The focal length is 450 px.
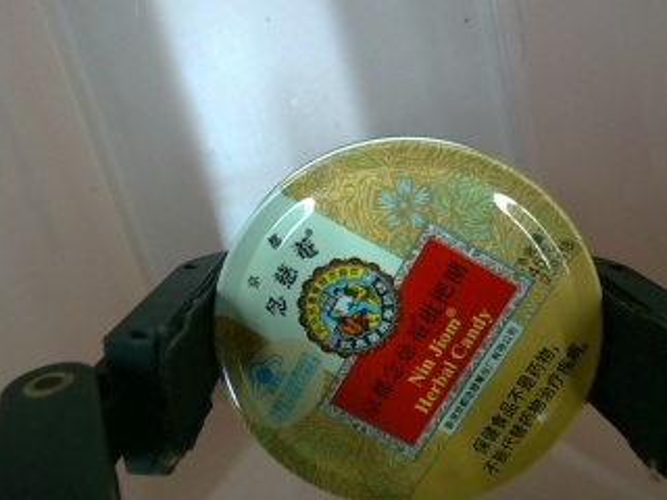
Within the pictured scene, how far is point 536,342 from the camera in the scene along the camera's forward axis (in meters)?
0.070

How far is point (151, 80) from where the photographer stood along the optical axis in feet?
0.507

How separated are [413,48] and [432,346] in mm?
114

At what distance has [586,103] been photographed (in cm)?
15.1

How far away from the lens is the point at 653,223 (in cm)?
16.1

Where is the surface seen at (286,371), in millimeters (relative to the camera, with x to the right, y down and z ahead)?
(-8, 20, 75)

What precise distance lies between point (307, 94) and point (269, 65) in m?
0.015

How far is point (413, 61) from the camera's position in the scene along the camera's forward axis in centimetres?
15.0

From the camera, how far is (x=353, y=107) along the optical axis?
0.154 m

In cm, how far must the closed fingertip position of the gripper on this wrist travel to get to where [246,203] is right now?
7.2

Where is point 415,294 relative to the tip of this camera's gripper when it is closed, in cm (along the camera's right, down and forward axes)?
(-0.2, 0.1, -4.2)

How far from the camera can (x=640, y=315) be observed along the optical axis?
0.211ft

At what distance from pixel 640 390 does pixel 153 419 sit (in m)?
0.070

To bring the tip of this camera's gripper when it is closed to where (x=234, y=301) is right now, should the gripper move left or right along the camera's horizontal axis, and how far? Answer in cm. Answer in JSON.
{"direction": "left", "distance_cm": 3.0}

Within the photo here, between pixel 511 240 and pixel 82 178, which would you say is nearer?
pixel 511 240

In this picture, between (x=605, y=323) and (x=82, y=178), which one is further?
(x=82, y=178)

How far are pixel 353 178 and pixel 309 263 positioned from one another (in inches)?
0.58

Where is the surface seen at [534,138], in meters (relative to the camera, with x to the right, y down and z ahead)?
(0.070, -0.039, 0.153)

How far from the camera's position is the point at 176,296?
0.074m

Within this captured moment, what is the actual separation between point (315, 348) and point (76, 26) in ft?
0.470

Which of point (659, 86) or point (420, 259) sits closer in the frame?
point (420, 259)

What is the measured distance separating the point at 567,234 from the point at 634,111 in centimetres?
11.8

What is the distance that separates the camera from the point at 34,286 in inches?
6.46

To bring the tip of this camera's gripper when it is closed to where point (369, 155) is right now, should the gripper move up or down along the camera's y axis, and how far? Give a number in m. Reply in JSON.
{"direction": "up", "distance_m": 0.021}

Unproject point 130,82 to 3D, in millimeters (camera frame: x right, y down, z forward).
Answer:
(-68, -56, 155)
